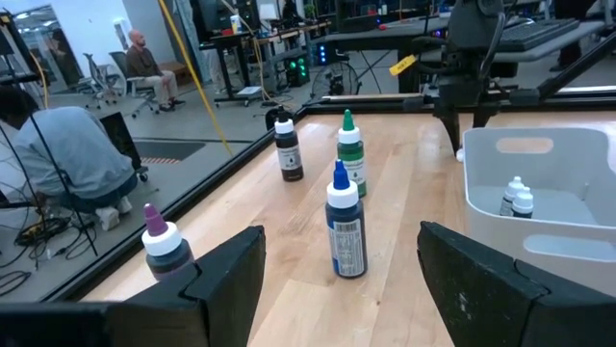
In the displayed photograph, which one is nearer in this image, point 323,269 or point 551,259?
point 551,259

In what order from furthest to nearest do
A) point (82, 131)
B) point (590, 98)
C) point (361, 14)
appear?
1. point (82, 131)
2. point (361, 14)
3. point (590, 98)

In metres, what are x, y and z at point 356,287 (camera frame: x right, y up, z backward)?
(0.043, -0.105, -0.294)

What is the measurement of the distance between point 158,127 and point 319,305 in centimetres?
424.4

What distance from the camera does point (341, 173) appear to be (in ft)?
0.88

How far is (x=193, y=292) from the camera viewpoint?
0.200 feet

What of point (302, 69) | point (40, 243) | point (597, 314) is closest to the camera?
point (597, 314)

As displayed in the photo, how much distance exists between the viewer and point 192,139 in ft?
11.05

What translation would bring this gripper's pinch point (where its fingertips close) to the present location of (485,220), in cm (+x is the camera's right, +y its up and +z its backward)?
(12.4, -1.4, -12.8)

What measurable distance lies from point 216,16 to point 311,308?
403.4 centimetres

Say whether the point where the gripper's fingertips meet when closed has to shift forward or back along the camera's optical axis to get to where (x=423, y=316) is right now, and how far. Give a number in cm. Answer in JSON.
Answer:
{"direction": "forward", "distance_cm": 14.8}

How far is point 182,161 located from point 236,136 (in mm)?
627

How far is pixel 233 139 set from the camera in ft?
10.34

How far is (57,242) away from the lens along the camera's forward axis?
199.6 centimetres

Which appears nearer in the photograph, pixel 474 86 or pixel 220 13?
pixel 474 86

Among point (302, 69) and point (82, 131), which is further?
point (302, 69)

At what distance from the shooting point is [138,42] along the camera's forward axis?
412.8 centimetres

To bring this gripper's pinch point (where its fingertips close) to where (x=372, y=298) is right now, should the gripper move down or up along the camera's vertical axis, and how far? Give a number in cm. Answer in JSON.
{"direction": "down", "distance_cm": 9.1}

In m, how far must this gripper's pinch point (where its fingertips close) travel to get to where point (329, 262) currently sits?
0.23

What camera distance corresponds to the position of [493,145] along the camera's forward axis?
1.242ft

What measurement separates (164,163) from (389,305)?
2.98 metres

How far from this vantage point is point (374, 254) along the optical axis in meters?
0.33

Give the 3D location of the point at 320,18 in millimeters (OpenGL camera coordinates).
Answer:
(128, 2145, -4215)

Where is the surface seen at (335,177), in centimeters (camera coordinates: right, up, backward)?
(2.1, -0.1, -27.1)

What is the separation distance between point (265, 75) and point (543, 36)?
383.1 cm

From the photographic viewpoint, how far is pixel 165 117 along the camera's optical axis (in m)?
4.38

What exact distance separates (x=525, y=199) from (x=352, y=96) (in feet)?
1.96
